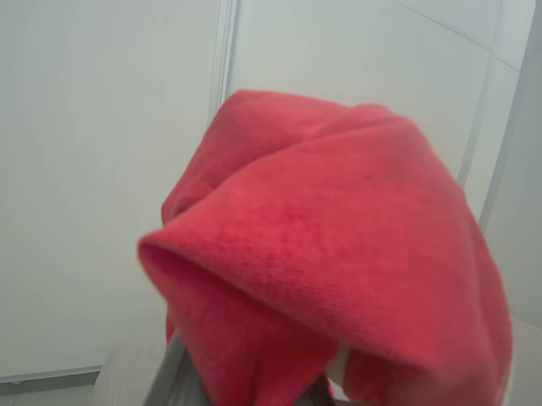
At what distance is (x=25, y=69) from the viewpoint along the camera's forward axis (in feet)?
1.577

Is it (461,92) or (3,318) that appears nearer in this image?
(3,318)

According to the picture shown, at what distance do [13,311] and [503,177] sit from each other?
1687 mm

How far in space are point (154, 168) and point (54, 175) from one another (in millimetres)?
221

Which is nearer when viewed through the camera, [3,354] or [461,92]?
[3,354]

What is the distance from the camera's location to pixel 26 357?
61.4cm

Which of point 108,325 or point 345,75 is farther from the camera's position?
point 345,75

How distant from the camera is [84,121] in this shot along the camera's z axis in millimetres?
562

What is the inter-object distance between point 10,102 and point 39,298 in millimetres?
453

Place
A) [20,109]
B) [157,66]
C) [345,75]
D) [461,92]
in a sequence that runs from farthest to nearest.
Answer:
1. [461,92]
2. [345,75]
3. [157,66]
4. [20,109]

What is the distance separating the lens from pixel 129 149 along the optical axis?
626 millimetres

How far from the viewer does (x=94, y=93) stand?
0.558m

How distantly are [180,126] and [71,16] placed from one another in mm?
309

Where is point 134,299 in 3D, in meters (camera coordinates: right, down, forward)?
(-0.378, 0.270, 0.727)

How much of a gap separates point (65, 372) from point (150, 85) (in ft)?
2.610

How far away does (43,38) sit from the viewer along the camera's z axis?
48.1 centimetres

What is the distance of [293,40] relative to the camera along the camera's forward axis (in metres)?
0.748

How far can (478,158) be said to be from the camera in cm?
120.8

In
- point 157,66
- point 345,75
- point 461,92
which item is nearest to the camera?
point 157,66

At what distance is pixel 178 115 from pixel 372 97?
0.625 m

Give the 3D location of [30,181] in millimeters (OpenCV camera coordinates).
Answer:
(-521, -47, 534)

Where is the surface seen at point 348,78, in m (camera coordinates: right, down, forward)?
(0.231, -0.378, 0.869)

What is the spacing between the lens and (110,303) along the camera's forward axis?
0.693 meters
